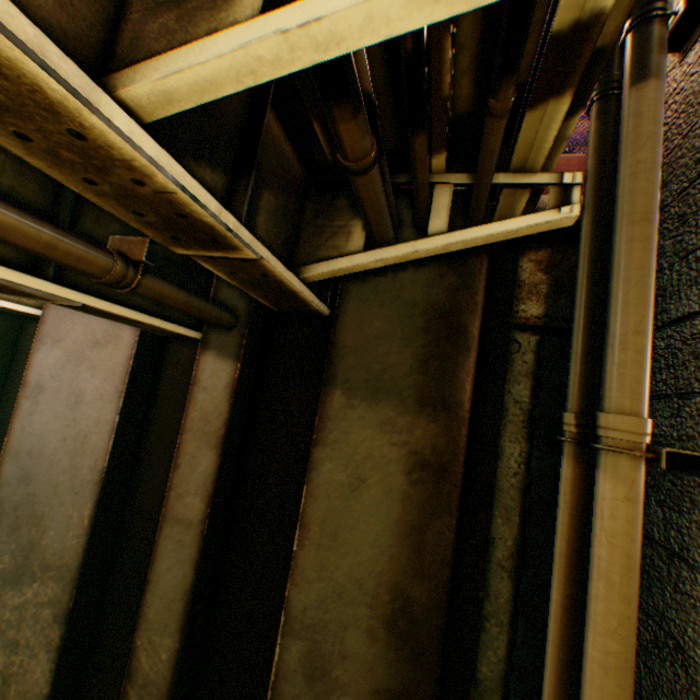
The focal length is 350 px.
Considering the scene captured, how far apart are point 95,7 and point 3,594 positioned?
5496 mm

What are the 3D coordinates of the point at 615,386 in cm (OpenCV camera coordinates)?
(140, 19, 184)

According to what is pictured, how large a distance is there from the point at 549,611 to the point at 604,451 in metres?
1.21

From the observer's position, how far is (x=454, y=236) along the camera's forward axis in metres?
2.79

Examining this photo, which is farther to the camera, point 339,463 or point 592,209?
point 339,463

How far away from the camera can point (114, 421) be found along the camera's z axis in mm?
3881

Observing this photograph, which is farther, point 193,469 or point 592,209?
point 193,469

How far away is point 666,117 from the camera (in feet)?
7.68

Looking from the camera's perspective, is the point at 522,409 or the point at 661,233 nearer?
the point at 661,233

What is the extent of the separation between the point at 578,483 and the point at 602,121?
2606 mm

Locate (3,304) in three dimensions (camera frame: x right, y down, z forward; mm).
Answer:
(-4003, -525, 4047)

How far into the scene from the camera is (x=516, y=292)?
3889 millimetres

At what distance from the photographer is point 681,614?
1.65m

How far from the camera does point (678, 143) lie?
217 centimetres

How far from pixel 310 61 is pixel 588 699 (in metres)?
3.02

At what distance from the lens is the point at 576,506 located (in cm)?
222

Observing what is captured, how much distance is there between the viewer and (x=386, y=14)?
114 centimetres

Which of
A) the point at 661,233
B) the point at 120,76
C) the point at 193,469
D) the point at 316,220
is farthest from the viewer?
the point at 193,469

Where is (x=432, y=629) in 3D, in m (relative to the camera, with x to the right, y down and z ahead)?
(0.69, 2.33, 2.92)

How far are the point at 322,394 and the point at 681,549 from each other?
2572mm

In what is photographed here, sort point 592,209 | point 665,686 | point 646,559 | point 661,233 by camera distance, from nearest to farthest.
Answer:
point 665,686 < point 646,559 < point 661,233 < point 592,209

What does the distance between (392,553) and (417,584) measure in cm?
30

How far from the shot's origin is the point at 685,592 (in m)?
1.65
